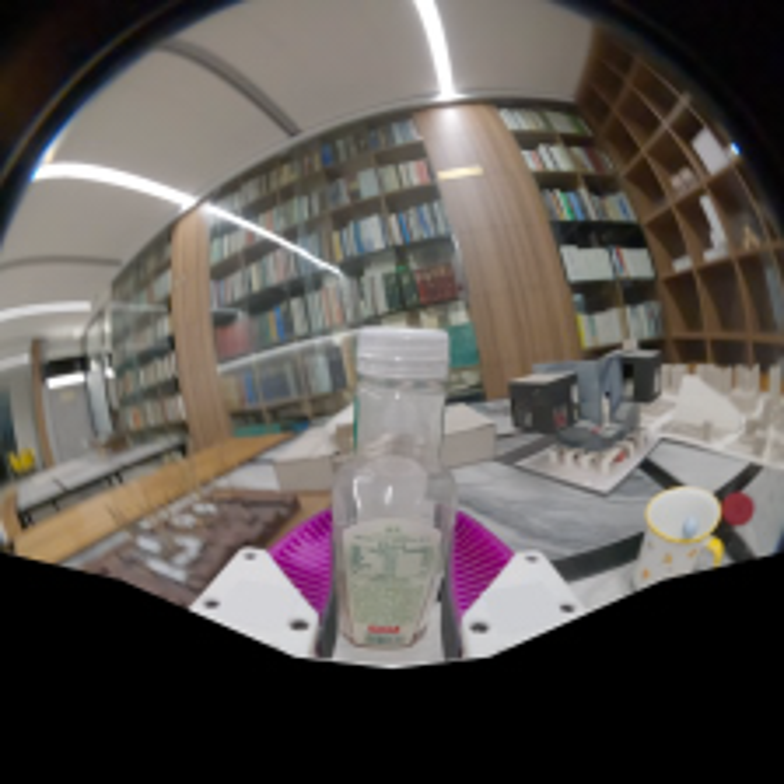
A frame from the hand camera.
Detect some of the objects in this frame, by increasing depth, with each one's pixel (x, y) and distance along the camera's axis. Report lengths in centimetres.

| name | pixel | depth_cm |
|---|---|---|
| black box | [642, 372] | 43.9 |
| black box | [547, 404] | 49.5 |
| wooden bookshelf | [323, 239] | 220.5 |

